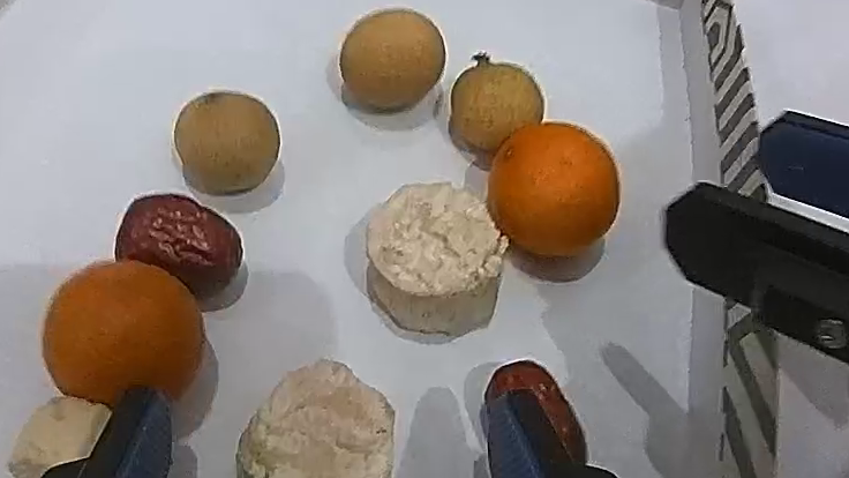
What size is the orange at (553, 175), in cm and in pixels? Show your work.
True span ≈ 3.1 cm
Endpoints: (553, 122), (553, 256)
Span in the image = 256 − 122 = 134 px
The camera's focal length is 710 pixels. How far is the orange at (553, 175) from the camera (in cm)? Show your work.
Depth = focal length × true span / span in the image = 710 × 3.1 / 134 = 16.4 cm
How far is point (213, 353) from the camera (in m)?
0.152
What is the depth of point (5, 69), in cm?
19.1
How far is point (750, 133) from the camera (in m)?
0.153
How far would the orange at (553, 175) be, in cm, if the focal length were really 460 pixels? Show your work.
Depth = focal length × true span / span in the image = 460 × 3.1 / 134 = 10.6 cm
